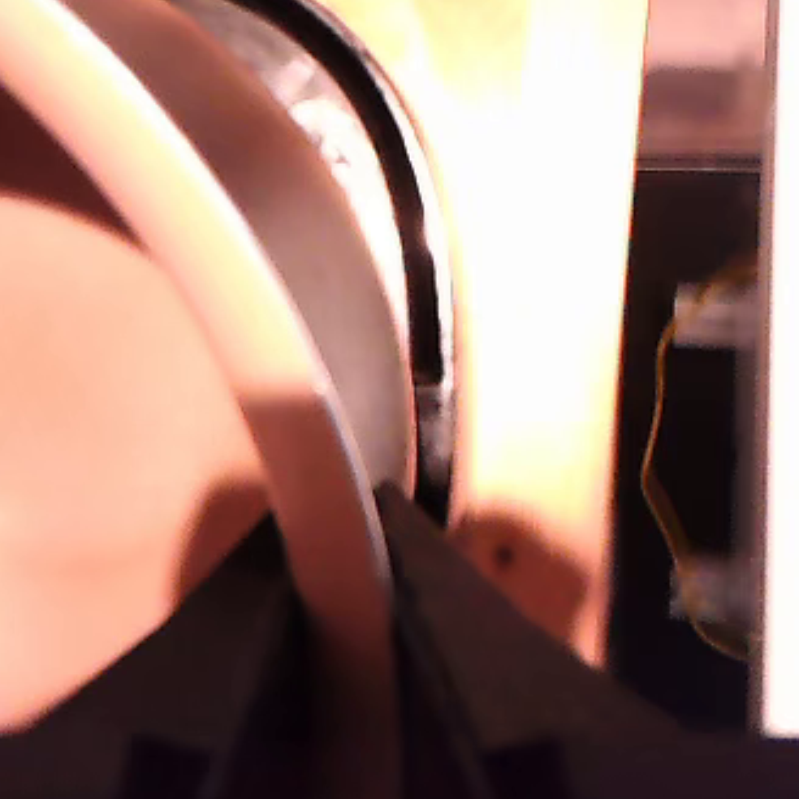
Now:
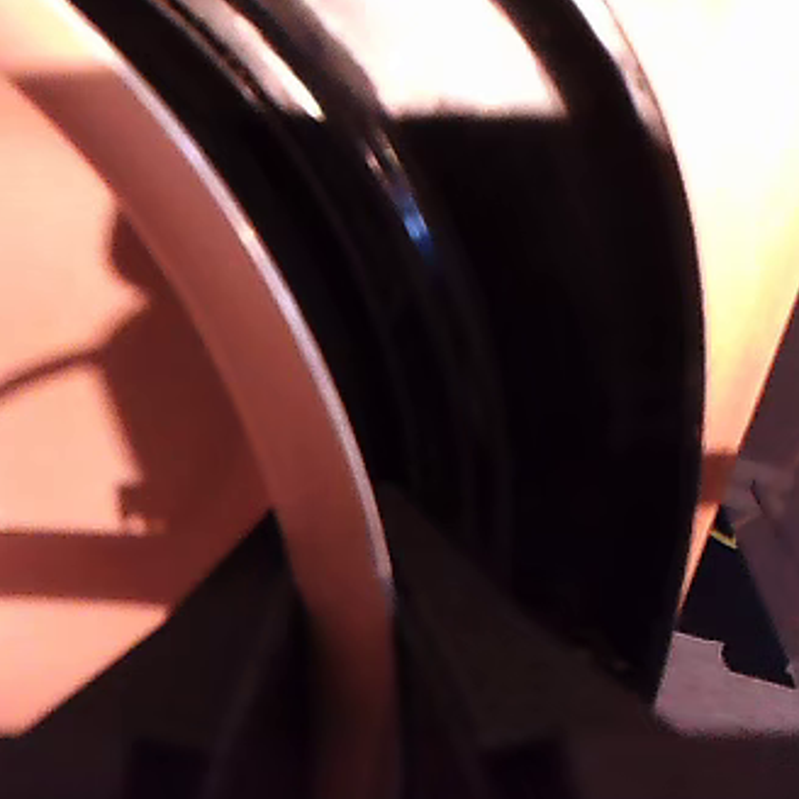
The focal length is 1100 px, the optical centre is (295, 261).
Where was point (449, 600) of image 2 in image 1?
on the gripper
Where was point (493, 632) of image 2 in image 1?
on the gripper
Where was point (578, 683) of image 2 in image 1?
on the gripper
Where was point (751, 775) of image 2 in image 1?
on the gripper
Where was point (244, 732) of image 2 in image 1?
on the gripper
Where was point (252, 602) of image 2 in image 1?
on the gripper
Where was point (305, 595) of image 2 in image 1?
on the gripper
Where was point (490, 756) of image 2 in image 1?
on the gripper
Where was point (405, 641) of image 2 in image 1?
on the gripper
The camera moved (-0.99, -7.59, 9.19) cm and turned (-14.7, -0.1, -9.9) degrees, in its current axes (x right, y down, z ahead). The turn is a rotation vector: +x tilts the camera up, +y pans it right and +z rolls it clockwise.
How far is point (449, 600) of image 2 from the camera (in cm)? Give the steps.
Match in image 1: it moves with the camera, so can't triangulate
Depth by eye ≈ 9.9 cm
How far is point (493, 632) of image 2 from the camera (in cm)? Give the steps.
Match in image 1: it moves with the camera, so can't triangulate
Depth by eye ≈ 9.3 cm
